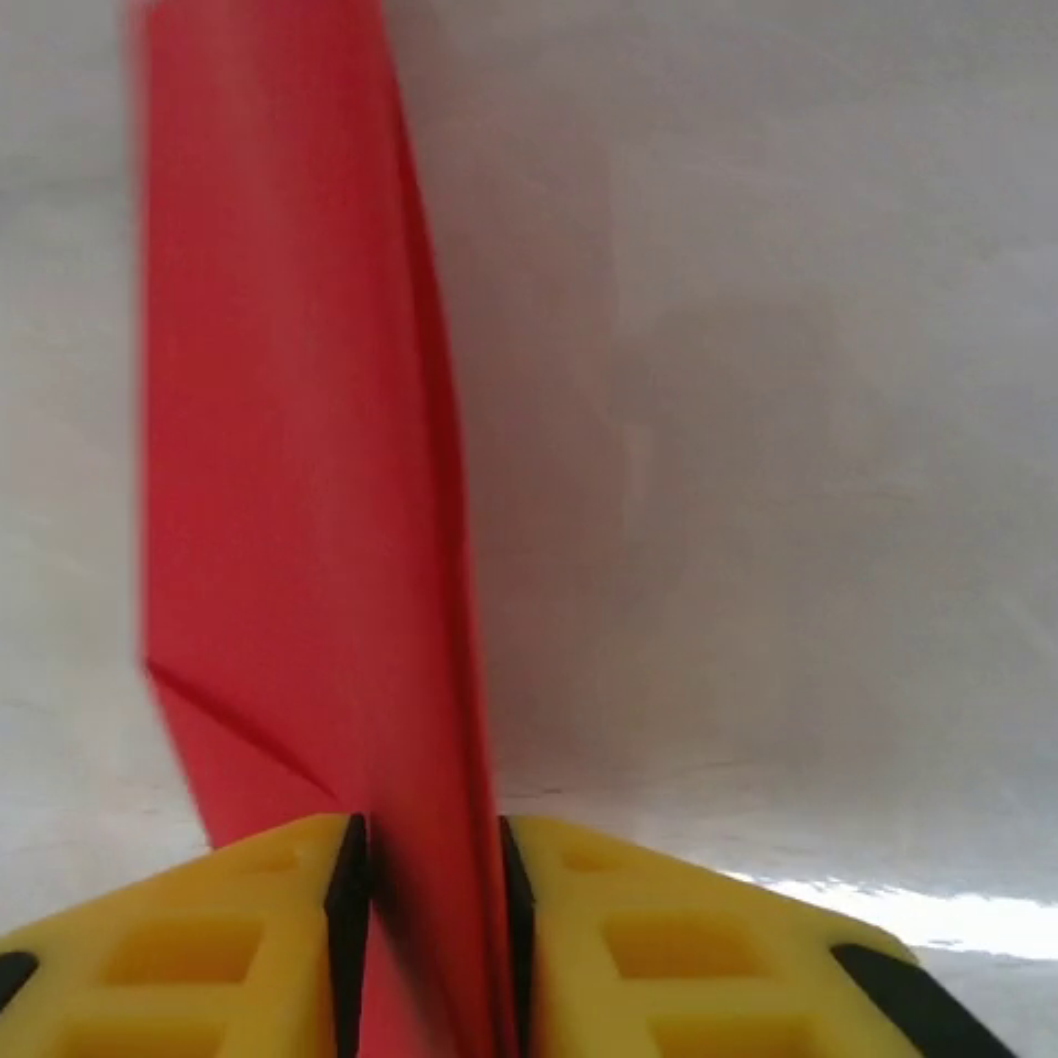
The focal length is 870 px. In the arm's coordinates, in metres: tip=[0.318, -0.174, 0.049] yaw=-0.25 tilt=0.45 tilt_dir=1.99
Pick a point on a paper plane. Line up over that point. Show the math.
Paper plane: at (305, 508)
Where the gripper would land: (490, 756)
Offset right in the picture: about -0.027 m
Offset up in the picture: about 0.036 m
Picture right, in the arm's axes = (cos(yaw), sin(yaw)) = (cos(-0.25), sin(-0.25)) = (0.969, -0.247)
Picture up, in the arm's axes = (-sin(yaw), cos(yaw)) = (0.247, 0.969)
Move = offset right * picture right + offset up * picture up = -0.027 * (0.969, -0.247) + 0.036 * (0.247, 0.969) = (-0.017, 0.042) m
Target = tip + move = (0.318, -0.174) + (-0.017, 0.042) = (0.301, -0.132) m
Length of the move = sqrt((-0.017)^2 + 0.042^2) = 0.045 m
Lined up already (within 0.02 m)? 0.045 >= 0.02, so no
